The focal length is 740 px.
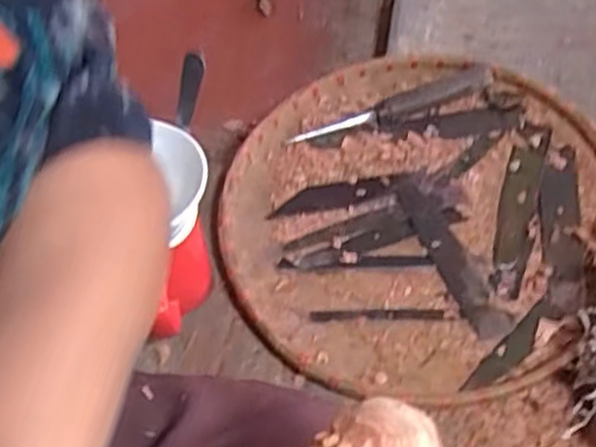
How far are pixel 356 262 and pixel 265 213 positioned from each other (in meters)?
0.085

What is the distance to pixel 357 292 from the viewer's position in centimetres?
52.5

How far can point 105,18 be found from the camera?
11.62 inches

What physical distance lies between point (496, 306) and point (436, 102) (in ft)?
0.632

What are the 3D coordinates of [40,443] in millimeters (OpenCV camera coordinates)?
(-58, 49, 169)

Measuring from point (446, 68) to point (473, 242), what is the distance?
176mm

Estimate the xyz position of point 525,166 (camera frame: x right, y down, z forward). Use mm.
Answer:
(178, -44, 575)

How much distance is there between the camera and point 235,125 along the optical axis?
69.5cm

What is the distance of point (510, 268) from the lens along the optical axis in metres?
0.523

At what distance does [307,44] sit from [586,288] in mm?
396

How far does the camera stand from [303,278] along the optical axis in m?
0.535

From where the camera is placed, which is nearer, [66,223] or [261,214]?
[66,223]

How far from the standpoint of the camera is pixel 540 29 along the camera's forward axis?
677 mm

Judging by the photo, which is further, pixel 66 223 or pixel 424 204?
pixel 424 204

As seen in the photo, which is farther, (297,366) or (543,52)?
(543,52)

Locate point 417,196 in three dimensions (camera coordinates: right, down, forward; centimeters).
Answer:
(9.1, -2.0, 56.8)

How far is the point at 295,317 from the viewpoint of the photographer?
0.516m

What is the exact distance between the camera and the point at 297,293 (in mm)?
529

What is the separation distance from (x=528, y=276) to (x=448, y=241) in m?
0.063

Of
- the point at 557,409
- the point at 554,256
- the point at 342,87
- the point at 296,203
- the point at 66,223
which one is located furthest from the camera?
the point at 342,87

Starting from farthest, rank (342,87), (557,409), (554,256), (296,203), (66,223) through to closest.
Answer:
(342,87) → (296,203) → (554,256) → (557,409) → (66,223)

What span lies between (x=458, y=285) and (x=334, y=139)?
167 millimetres

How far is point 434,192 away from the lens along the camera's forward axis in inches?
22.45
